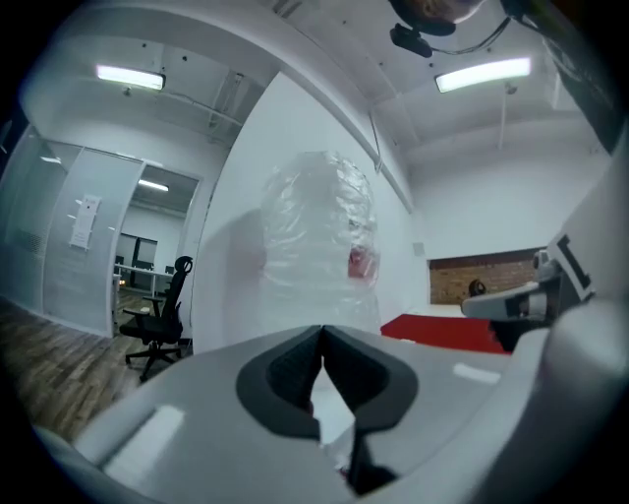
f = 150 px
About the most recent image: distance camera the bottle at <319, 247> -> about 22.9 cm
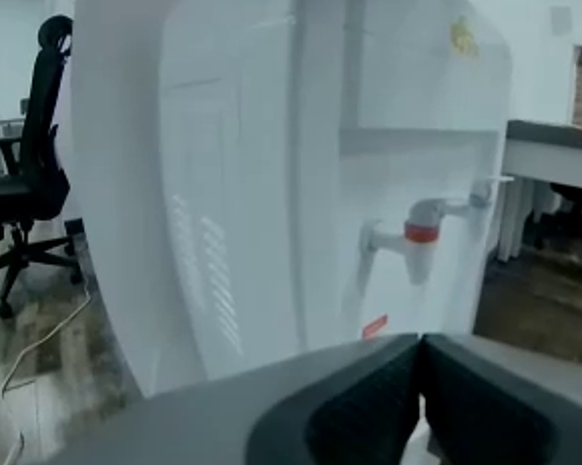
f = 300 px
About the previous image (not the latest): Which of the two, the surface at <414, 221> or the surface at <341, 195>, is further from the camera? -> the surface at <414, 221>
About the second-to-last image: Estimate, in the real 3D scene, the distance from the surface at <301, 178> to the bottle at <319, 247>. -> about 13.1 cm
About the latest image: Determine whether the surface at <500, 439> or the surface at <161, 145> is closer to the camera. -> the surface at <500, 439>
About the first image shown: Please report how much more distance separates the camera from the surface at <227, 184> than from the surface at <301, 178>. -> about 9.6 cm
